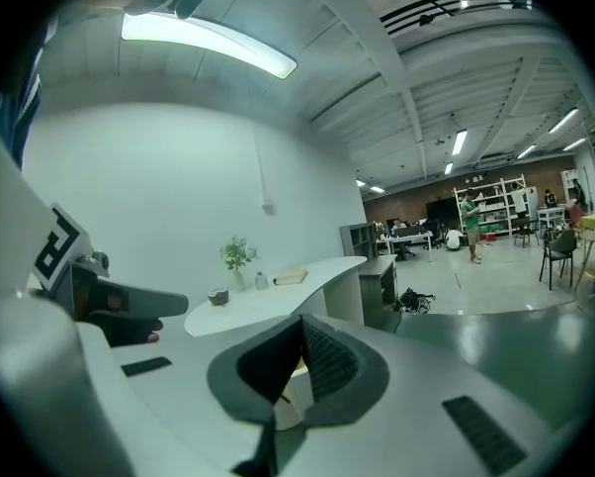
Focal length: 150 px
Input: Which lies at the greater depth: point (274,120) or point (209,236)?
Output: Point (274,120)
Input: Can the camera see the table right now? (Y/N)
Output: Y
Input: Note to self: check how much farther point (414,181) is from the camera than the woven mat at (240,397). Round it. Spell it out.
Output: No woven mat in this image
